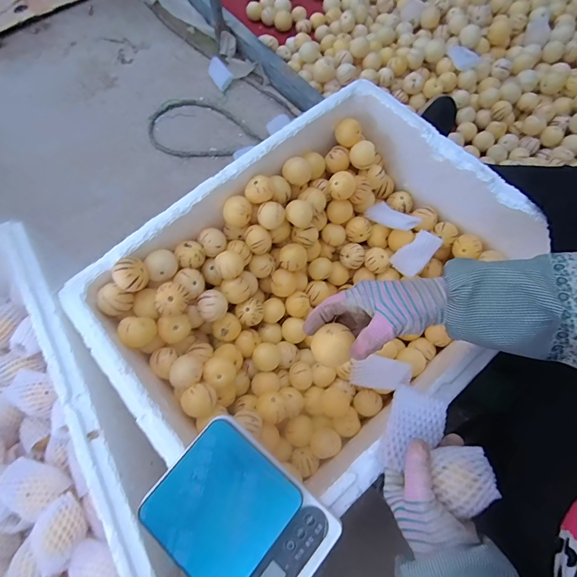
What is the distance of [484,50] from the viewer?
3.560ft

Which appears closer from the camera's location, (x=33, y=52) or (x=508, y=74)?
(x=508, y=74)

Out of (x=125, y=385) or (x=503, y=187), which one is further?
(x=503, y=187)

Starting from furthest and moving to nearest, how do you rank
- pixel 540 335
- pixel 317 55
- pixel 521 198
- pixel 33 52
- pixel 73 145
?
1. pixel 33 52
2. pixel 317 55
3. pixel 73 145
4. pixel 521 198
5. pixel 540 335

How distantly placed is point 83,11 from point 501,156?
4.856ft

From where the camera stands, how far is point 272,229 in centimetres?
60.9

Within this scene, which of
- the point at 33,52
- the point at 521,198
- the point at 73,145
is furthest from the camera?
the point at 33,52

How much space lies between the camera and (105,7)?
132.5cm

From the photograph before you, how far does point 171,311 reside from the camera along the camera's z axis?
0.51 meters

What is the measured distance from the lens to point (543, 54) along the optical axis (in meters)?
1.01

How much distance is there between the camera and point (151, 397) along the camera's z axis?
45.1 cm

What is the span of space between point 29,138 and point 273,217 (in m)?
0.91

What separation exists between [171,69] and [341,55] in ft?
1.75

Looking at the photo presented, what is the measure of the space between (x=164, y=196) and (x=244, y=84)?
46.5 cm

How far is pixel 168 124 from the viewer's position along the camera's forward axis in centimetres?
105.0

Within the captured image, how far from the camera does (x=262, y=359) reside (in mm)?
589

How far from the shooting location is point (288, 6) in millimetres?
1227

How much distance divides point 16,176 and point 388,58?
1063 mm

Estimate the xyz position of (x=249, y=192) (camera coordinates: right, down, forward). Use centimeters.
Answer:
(-6.2, -15.1, 58.3)

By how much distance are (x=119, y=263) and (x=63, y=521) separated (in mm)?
315

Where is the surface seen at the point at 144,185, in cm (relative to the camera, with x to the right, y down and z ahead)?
(-36.8, -26.2, 94.4)

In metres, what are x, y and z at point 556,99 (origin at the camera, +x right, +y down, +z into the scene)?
(0.682, -0.481, 0.941)

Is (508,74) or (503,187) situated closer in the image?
(503,187)
